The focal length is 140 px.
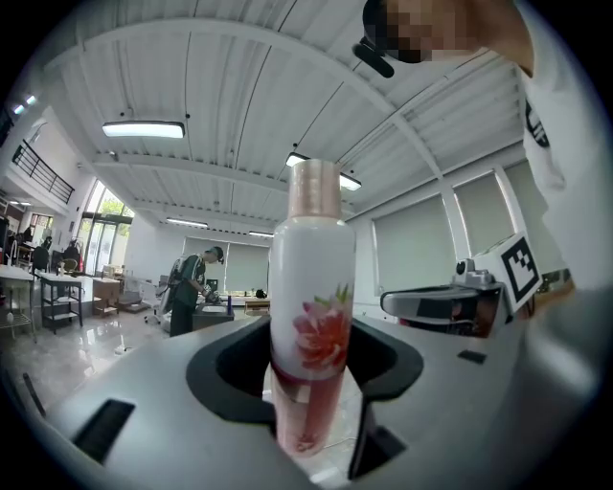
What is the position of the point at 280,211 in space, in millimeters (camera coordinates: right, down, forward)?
(-686, -910, 3766)

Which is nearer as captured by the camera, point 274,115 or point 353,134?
point 274,115

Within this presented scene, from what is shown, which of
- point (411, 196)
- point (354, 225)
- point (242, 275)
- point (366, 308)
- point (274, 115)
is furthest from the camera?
point (242, 275)

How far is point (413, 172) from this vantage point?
6.829 ft

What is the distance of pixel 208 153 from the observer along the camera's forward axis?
1735 millimetres

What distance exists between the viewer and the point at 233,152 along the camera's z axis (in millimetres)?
1795

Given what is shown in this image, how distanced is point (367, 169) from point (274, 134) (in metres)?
1.57

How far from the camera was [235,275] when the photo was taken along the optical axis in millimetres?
5373

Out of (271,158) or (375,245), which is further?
(375,245)

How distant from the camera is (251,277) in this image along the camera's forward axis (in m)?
5.68

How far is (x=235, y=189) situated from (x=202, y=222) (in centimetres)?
179.7

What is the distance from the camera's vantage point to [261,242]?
5.99 metres

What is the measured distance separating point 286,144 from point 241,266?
4993mm

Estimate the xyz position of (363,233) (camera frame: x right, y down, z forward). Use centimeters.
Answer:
(143.9, -30.3, 347.2)

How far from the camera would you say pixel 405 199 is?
8.413ft

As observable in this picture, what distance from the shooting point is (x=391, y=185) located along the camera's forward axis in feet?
8.27

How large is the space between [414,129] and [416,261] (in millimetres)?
2234
